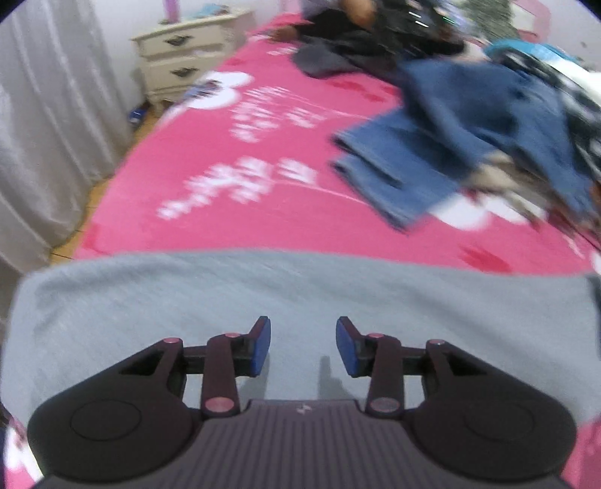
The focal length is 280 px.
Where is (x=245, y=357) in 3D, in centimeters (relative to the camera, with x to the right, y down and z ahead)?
(-1.9, 3.5, 9.3)

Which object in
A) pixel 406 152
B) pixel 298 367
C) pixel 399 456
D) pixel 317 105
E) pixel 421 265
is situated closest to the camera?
pixel 399 456

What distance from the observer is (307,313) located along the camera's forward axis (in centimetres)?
23.2

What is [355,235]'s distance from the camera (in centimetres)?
28.0

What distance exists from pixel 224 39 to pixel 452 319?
1340 mm

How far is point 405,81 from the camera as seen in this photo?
0.978 ft

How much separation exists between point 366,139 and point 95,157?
125.7 centimetres

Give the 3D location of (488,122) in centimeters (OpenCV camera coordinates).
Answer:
(26.2, -18.8, 29.4)

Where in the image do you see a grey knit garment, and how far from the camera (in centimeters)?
(262, 289), 24.1 centimeters

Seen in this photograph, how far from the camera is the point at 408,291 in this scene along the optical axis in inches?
9.47

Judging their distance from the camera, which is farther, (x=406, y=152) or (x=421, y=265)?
(x=406, y=152)

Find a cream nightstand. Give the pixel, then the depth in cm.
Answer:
(180, 56), 101.1 cm

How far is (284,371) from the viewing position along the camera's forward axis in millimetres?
203

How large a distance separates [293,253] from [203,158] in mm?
195

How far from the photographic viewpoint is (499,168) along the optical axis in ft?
0.982

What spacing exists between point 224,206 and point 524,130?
0.405 meters

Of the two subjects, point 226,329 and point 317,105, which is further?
point 317,105

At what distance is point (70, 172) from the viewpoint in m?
0.855

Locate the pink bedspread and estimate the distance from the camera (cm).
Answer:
(210, 158), 34.0 cm

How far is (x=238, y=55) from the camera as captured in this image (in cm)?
59.9
